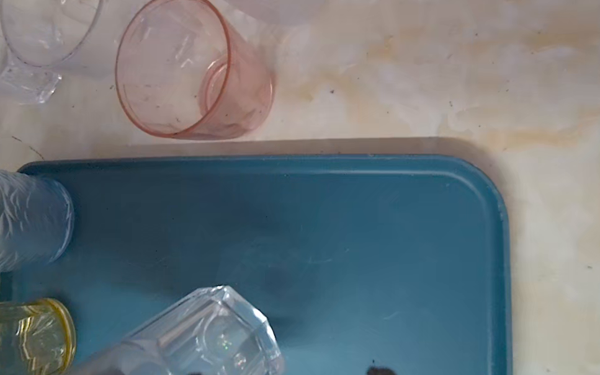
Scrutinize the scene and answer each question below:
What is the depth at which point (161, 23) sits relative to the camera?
23.4cm

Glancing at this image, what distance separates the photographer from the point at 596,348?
0.222 meters

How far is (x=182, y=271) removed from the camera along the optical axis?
29.7 cm

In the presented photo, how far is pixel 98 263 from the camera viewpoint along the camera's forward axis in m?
0.321

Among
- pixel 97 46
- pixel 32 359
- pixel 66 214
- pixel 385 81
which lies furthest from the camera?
pixel 66 214

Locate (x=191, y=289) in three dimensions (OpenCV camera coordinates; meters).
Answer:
(-0.077, 0.067, 0.294)

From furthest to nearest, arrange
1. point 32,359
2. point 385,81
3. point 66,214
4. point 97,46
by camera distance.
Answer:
point 66,214
point 32,359
point 385,81
point 97,46

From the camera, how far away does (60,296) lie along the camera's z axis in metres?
0.332

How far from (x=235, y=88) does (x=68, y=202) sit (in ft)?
0.653

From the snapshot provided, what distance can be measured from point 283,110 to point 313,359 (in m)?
0.151

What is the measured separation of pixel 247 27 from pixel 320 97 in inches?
2.93

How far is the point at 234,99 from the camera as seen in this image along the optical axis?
221 mm

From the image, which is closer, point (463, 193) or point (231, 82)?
point (231, 82)

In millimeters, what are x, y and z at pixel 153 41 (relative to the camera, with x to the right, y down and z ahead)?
(-87, -81, 240)

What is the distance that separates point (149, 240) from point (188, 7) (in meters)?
0.161

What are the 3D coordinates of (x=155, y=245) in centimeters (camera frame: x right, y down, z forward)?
(-10.7, 3.9, 30.5)

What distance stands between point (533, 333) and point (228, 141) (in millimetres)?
212

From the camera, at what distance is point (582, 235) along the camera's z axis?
226 mm

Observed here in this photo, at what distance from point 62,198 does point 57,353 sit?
110 mm

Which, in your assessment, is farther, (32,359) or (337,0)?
(32,359)

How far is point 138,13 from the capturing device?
0.745ft

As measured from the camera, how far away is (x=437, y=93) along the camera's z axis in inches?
9.88
